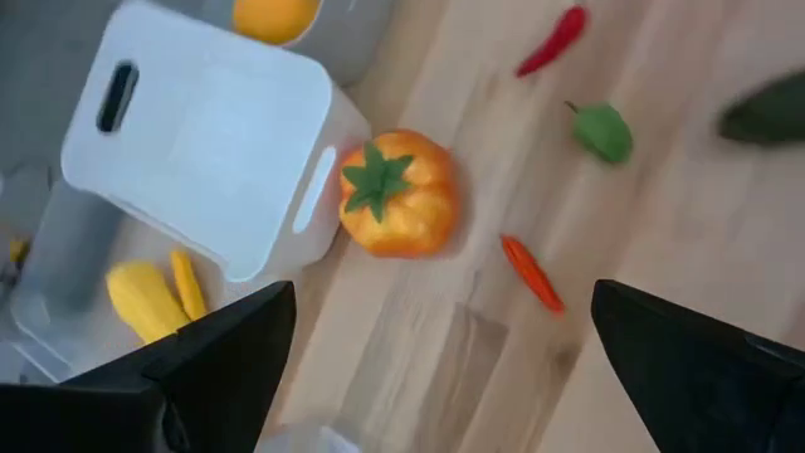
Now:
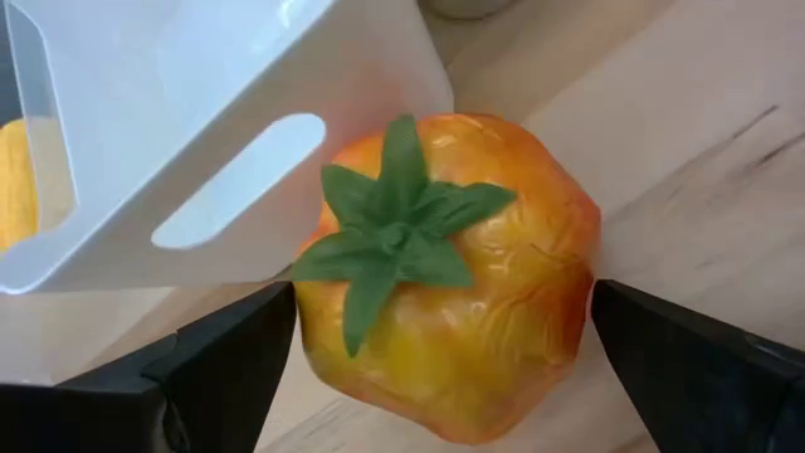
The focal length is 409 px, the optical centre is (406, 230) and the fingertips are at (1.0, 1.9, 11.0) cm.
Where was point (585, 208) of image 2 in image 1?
[440, 150]
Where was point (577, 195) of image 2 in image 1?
[436, 147]
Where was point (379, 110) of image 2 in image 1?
[350, 139]
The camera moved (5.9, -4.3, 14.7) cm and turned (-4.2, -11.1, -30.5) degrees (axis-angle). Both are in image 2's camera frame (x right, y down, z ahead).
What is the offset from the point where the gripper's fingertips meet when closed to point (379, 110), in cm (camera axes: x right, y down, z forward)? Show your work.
In image 1: (350, 139)
Lens distortion: small
Without the rotation = (350, 139) rotated by (4.2, 11.1, 30.5) degrees = (489, 112)
Parallax in x = 489 − 379 = 110 px
Pixels from centre = 489 − 406 = 83 px
Depth = (focal length × move right − pixels from centre × move ahead) / parallax = (409 × 5.9 − 83 × 14.7) / 110 = (2413.1 − 1220.1) / 110 = 1193 / 110 = 10.8 cm
Right of the camera = (x − centre x) × depth / focal length = (379 − 406) × 10.8 / 409 = -0.7 cm
Down from the camera = (y − centre y) × depth / focal length = (110 − 230) × 10.8 / 409 = -3.2 cm
From the fingertips = (right, down, depth) − fingertips = (-0.7, -3.2, 10.8) − (1.0, 1.9, 11.0) = (-1.7, -5.1, -0.2) cm
Between the fingers? no
